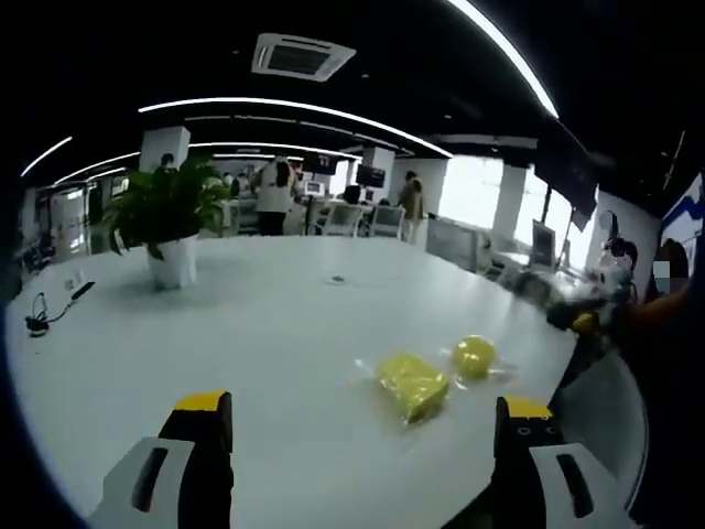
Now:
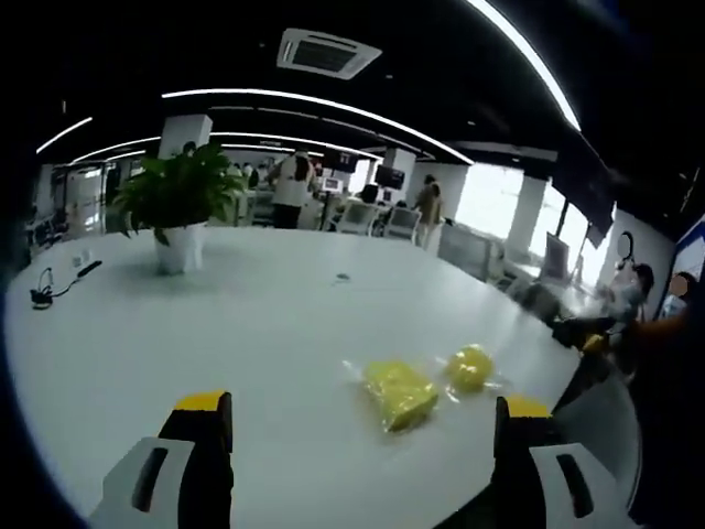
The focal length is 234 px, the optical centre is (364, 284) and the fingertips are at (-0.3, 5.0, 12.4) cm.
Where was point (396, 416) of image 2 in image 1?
[412, 408]
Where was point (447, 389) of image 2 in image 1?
[455, 378]
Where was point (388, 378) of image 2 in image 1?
[401, 372]
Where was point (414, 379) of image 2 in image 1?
[426, 371]
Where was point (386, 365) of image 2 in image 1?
[396, 360]
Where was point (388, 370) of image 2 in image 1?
[400, 365]
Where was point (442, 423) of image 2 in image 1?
[454, 412]
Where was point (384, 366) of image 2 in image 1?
[395, 361]
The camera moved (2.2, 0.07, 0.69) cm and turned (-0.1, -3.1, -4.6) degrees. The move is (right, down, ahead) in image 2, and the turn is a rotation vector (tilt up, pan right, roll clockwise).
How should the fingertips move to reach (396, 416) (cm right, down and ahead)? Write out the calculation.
Match in image 1: (412, 408)
Lens distortion: too large to triangulate
Estimated depth: about 22.8 cm
Right of the camera: about 3.5 cm
Down from the camera: about 14.5 cm
Offset = (right, down, depth) - fingertips = (3.5, 14.5, 22.8) - (-0.3, 5.0, 12.4) = (3.8, 9.5, 10.4) cm
Between the fingers? no
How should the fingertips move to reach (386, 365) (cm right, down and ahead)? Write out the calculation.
Match in image 1: (396, 360)
Lens distortion: small
With the camera's turn undone = (396, 360) rotated by (0.1, 3.1, 4.6) degrees = (403, 363)
Parallax in x = 403 - 386 = 17 px
Pixels from centre = 403 - 364 = 39 px
Depth = (focal length * move right - pixels from centre * move ahead) / parallax = (234 * 2.2 - 39 * 0.69) / 17 = (514.8 - 26.91) / 17 = 487.89 / 17 = 28.7 cm
Right of the camera: about 2.8 cm
Down from the camera: about 10.3 cm
Offset = (right, down, depth) - fingertips = (2.8, 10.3, 28.7) - (-0.3, 5.0, 12.4) = (3.1, 5.3, 16.3) cm
Between the fingers? no
